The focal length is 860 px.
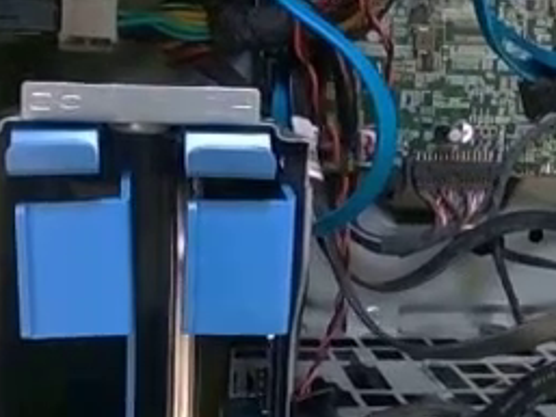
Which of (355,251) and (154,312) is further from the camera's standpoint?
(355,251)

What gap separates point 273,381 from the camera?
0.573ft

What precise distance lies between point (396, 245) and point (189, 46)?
116mm

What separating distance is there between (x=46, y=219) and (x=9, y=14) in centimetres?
4.2

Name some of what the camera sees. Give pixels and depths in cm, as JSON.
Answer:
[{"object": "perforated cage", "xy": [468, 379], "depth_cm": 28.7}]

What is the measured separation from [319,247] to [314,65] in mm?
98

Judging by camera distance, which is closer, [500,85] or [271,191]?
[271,191]

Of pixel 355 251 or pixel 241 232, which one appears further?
pixel 355 251

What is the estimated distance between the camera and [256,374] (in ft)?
0.571

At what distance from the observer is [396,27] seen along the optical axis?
298 mm

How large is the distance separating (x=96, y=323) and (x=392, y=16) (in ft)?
0.585

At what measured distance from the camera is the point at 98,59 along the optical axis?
22.0 cm

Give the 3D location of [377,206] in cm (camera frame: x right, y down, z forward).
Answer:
(3.5, -0.1, 30.9)

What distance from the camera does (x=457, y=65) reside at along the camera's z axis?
0.304m

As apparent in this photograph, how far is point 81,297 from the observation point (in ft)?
0.524

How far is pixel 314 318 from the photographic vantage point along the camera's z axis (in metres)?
0.305

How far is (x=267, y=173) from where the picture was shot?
6.28 inches

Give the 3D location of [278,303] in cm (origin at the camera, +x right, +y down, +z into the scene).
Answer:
(0.0, 1.8, 16.6)
